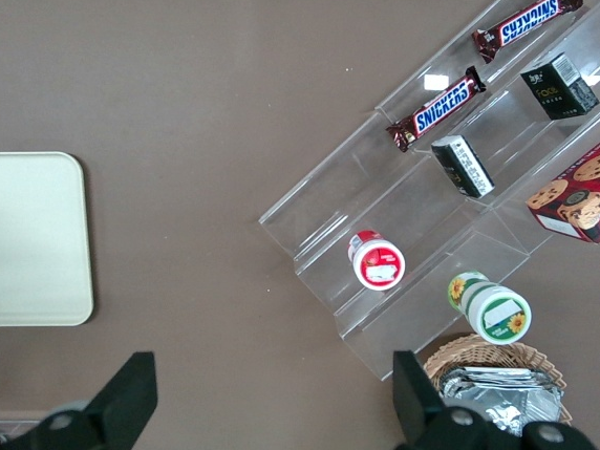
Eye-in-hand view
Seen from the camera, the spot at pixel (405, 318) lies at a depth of fifty-four centimetres.
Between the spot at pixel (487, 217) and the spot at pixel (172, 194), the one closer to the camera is the spot at pixel (487, 217).
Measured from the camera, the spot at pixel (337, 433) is sixty-eight centimetres away.
